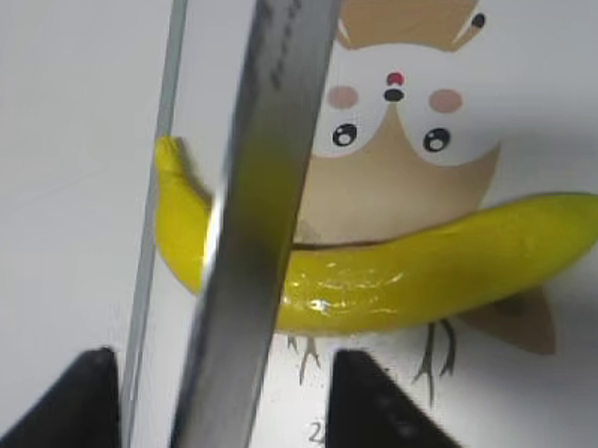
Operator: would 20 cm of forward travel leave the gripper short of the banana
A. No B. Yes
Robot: A. No
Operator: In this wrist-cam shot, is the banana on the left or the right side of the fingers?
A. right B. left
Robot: A. right
